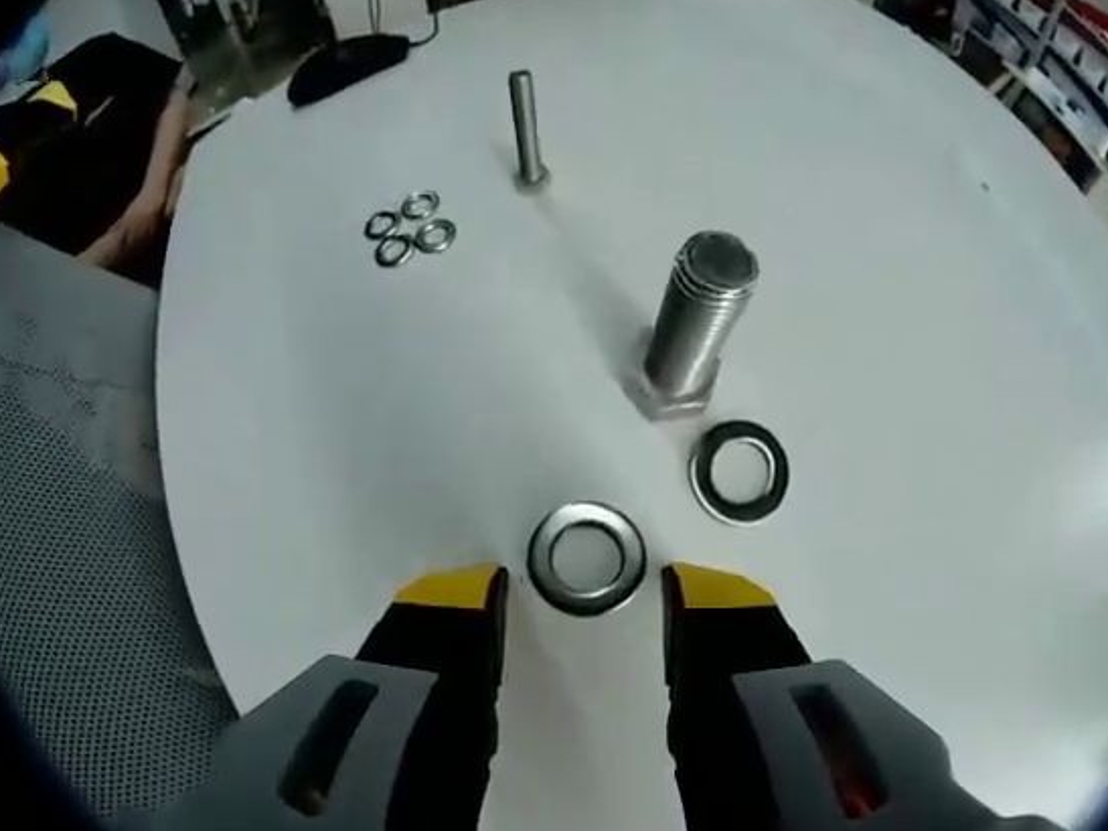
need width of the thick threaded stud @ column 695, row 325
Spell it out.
Two centimetres
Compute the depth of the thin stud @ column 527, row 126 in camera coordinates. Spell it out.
Sixteen centimetres
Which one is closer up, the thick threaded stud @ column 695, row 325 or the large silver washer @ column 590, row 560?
The thick threaded stud
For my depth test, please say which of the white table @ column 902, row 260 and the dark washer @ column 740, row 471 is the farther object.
The white table
